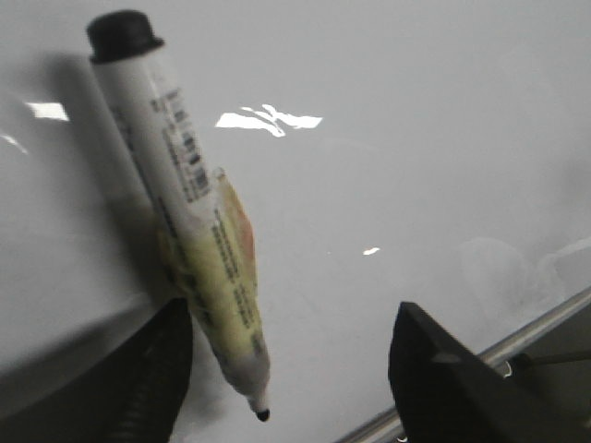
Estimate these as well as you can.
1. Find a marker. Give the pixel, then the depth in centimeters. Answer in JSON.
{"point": [203, 231], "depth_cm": 11.2}
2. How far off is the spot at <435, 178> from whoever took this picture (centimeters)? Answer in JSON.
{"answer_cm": 23.0}
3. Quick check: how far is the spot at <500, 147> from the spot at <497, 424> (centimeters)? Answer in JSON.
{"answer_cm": 23.0}
